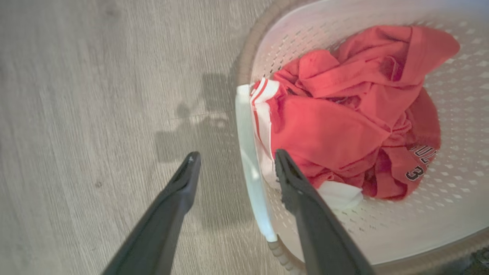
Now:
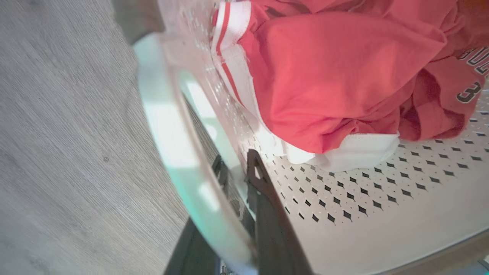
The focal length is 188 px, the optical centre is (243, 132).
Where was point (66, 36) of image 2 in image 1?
[125, 51]
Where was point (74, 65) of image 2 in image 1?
[119, 78]
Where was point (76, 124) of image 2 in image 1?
[88, 135]
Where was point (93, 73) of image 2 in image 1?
[133, 92]
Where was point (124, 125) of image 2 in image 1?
[138, 154]
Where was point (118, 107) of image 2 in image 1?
[141, 134]
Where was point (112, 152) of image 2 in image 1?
[109, 179]
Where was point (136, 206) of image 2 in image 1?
[103, 251]
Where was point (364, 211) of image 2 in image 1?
out of view
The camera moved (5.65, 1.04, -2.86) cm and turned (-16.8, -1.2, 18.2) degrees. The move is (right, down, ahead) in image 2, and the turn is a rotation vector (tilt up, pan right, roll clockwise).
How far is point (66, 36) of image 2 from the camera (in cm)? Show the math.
Match in image 1: (125, 51)
Lens distortion: too large to triangulate
Depth ≈ 26.6 cm
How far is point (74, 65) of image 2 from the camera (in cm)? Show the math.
Match in image 1: (119, 78)
Lens distortion: too large to triangulate
Depth ≈ 27.8 cm
